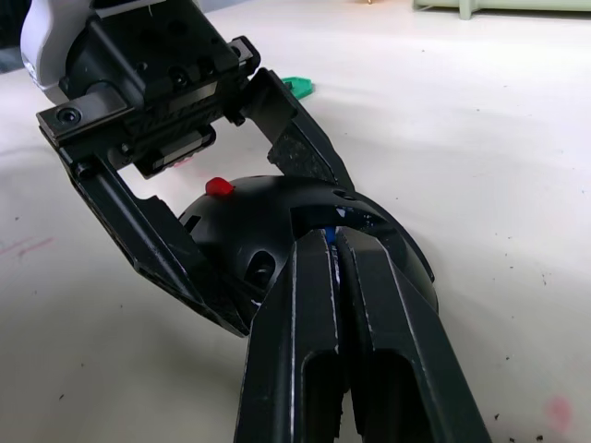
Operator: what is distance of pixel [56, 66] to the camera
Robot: Pixel [56, 66] sits about 4.7 inches away.
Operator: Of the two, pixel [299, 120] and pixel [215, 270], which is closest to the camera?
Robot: Pixel [215, 270] is in front.
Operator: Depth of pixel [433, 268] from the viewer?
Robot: Roughly 5.1 inches.
